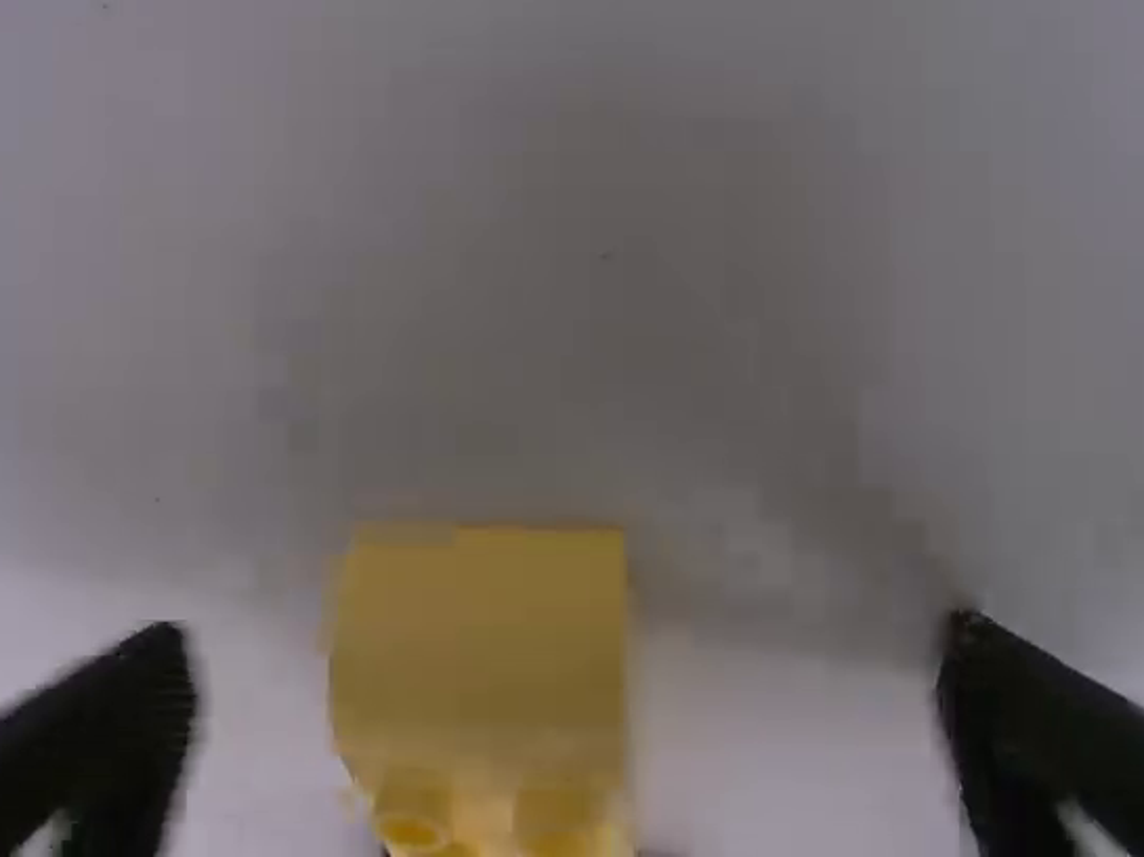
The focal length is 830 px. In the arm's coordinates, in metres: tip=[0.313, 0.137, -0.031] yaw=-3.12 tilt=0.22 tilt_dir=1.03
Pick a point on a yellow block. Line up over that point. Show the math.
Yellow block: at (485, 671)
Where the gripper would land: (564, 664)
Gap right in the picture ≈ -0.007 m
Gap up in the picture ≈ 0.007 m
Picture right, in the arm's axes = (cos(yaw), sin(yaw)) = (cos(-3.12), sin(-3.12)) = (-1.000, -0.022)
Picture up, in the arm's axes = (-sin(yaw), cos(yaw)) = (0.022, -1.000)
Move = gap right × picture right + gap up × picture up = -0.007 × (-1.000, -0.022) + 0.007 × (0.022, -1.000) = (0.007, -0.007) m
Target = tip + move = (0.313, 0.137) + (0.007, -0.007) = (0.320, 0.130) m
Length of the move = √(0.007² + (-0.007)²) = 0.010 m
Lined up already (within 0.02 m)? 0.010 < 0.02, so yes
